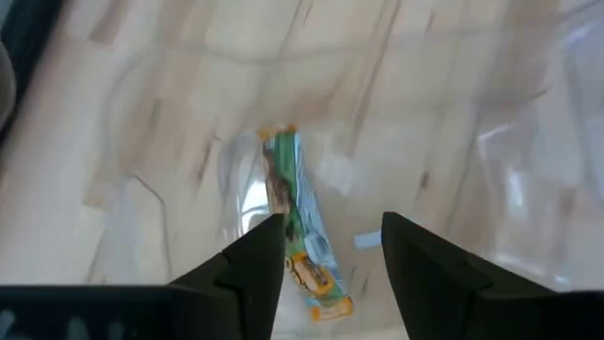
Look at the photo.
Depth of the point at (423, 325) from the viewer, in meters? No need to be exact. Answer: approximately 0.08 meters
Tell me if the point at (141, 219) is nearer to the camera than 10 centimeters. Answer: no
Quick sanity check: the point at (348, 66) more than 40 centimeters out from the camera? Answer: no
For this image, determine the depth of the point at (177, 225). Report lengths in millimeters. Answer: approximately 225 millimeters
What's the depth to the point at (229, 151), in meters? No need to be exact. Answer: approximately 0.23 meters
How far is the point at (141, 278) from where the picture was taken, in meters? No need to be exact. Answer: approximately 0.22 meters
